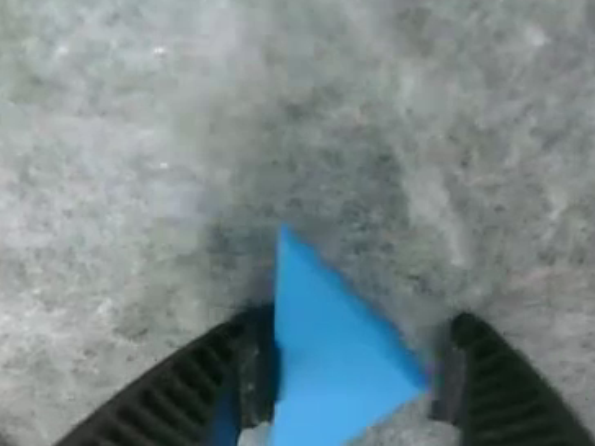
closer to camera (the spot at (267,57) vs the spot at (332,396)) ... The spot at (267,57).
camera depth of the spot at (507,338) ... 123 mm.
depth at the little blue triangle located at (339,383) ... 124 mm.
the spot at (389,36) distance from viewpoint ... 103 mm.
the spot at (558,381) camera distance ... 126 mm.
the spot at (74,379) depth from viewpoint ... 129 mm.
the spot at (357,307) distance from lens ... 118 mm.
